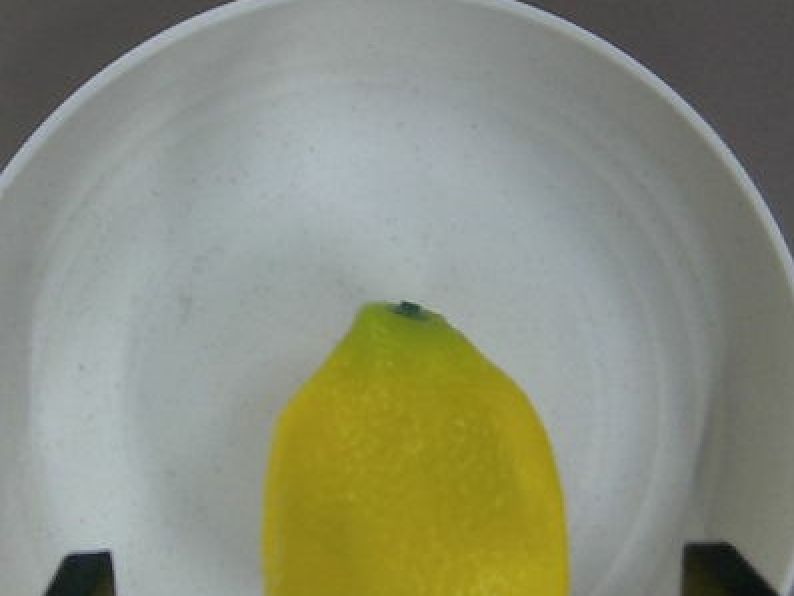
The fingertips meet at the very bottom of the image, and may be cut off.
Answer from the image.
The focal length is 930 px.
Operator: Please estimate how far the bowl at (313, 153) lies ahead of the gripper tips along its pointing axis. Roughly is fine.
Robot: 69 millimeters
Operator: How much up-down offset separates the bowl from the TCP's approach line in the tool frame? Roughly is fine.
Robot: Up by 70 millimeters
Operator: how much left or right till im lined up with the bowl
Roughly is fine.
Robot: Left by 15 millimeters
